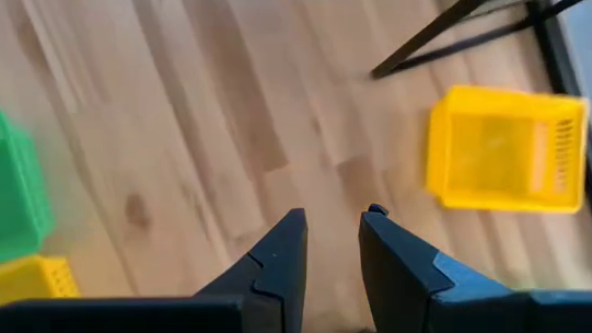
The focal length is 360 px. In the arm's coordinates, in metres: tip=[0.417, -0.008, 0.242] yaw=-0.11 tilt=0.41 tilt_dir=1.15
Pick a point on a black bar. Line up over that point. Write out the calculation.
Black bar: pixel (451, 16)
Where the gripper would land: (280, 187)
Error right in the picture ≈ 0.100 m
Error up in the picture ≈ 0.116 m
Picture right, in the arm's axes = (cos(yaw), sin(yaw)) = (cos(-0.11), sin(-0.11)) = (0.994, -0.110)
Picture up, in the arm's axes = (-sin(yaw), cos(yaw)) = (0.110, 0.994)
Move = error right × picture right + error up × picture up = 0.100 × (0.994, -0.110) + 0.116 × (0.110, 0.994) = (0.112, 0.104) m
Target = tip + move = (0.417, -0.008) + (0.112, 0.104) = (0.529, 0.096) m
Length of the move = √(0.112² + 0.104²) = 0.153 m
Lined up already (within 0.02 m)? 0.153 ≥ 0.02, so no
